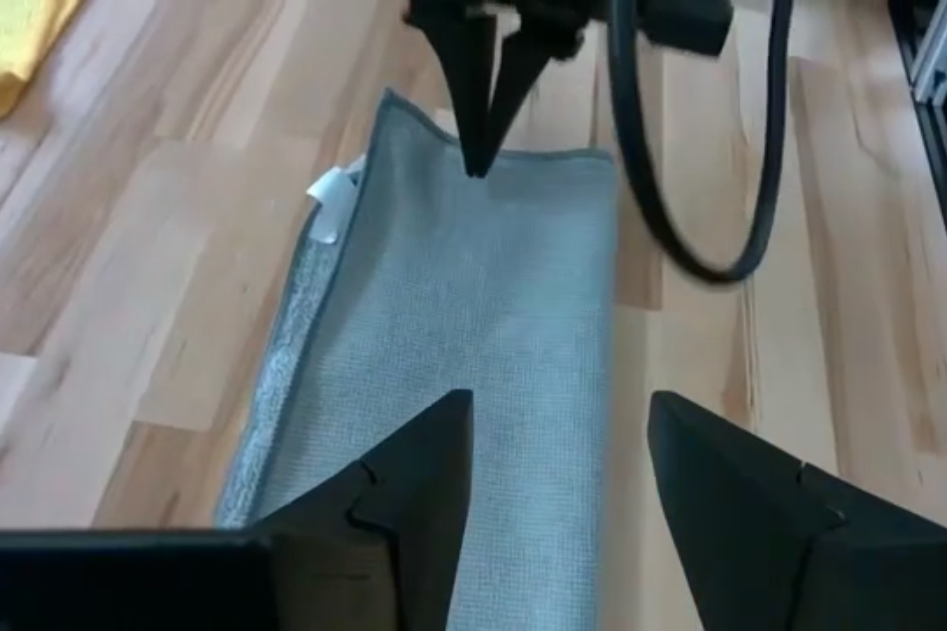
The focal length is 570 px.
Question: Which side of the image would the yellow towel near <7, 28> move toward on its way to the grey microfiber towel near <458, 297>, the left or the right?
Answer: right

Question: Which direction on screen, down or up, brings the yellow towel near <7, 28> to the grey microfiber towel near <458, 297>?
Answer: down

